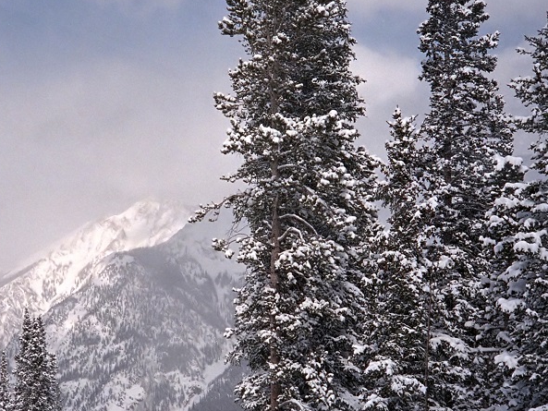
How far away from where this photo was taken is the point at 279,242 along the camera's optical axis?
61.3 ft

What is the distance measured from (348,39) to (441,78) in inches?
182

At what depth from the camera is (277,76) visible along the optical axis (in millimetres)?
18794

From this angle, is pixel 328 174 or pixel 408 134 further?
pixel 408 134

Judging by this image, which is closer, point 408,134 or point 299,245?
point 299,245

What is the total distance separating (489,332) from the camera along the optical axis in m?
20.7

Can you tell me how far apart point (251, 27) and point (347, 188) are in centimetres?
576

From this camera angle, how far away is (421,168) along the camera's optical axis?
21828 mm

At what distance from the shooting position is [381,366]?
1829cm

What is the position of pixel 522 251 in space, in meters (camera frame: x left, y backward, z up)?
(-7.06, -18.35, -1.34)

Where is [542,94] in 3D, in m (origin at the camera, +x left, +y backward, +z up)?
(-8.03, -19.45, 3.35)

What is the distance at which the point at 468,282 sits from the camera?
2041cm

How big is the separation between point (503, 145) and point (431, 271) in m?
7.20

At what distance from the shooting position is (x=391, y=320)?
1907cm

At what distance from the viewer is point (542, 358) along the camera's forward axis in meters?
17.7

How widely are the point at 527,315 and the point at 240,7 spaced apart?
40.4 ft

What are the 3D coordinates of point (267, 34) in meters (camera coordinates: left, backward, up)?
(0.25, -18.85, 5.26)

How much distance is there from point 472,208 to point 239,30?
11.3 m

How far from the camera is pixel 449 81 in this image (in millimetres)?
23713

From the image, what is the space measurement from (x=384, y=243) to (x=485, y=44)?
9.41 meters
